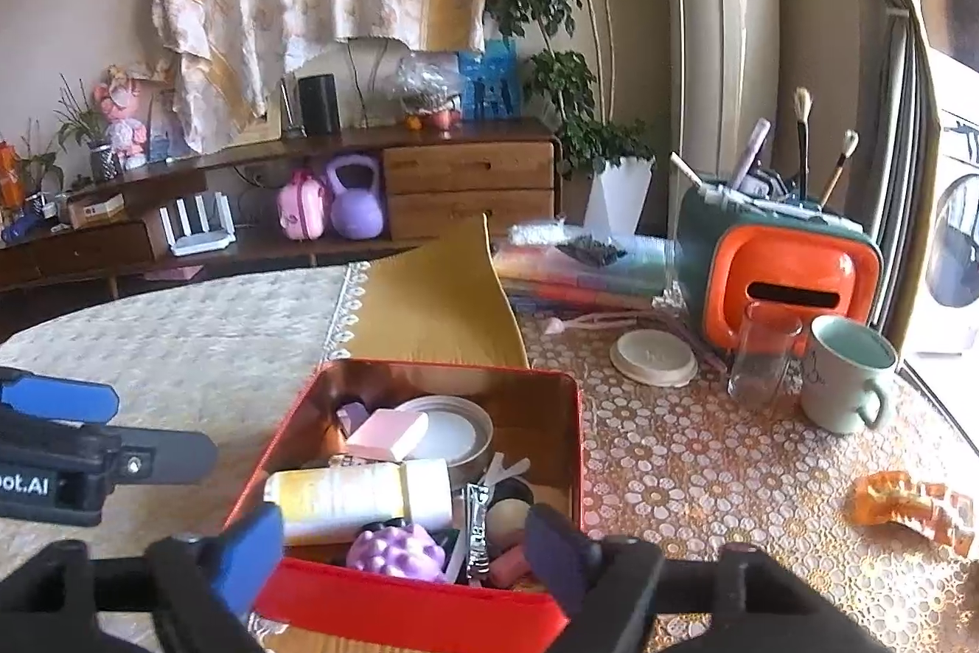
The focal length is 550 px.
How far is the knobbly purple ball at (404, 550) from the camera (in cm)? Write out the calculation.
True size ≈ 4.8 cm
Endpoints: (353, 543), (445, 556)
Apparent size = sqrt((445 - 353)^2 + (556 - 543)^2) = 93 px
Depth = focal length * true size / apparent size = 550 * 4.8 / 93 = 28.4 cm
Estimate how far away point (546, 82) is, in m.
1.490
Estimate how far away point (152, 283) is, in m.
1.980
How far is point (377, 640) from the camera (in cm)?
27.3
